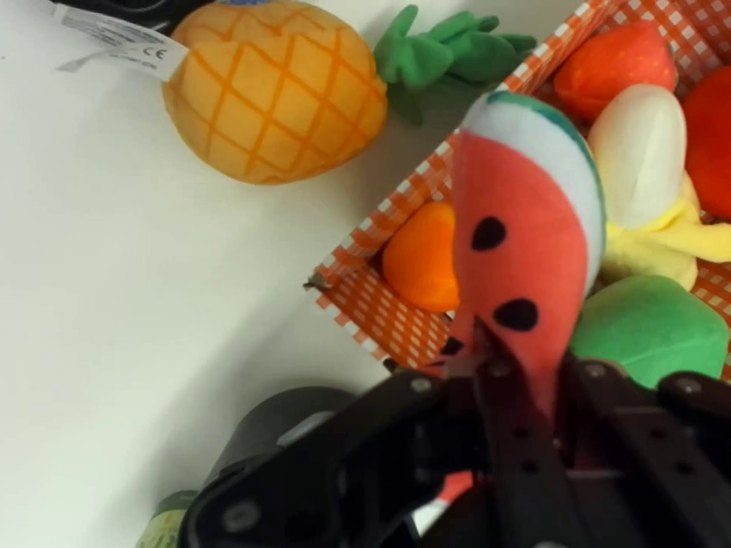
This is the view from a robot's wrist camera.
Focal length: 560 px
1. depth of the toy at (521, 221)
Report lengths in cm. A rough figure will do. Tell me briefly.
The camera is 12 cm from the toy at (521, 221).
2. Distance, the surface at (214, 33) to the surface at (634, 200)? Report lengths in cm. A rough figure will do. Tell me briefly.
About 19 cm.
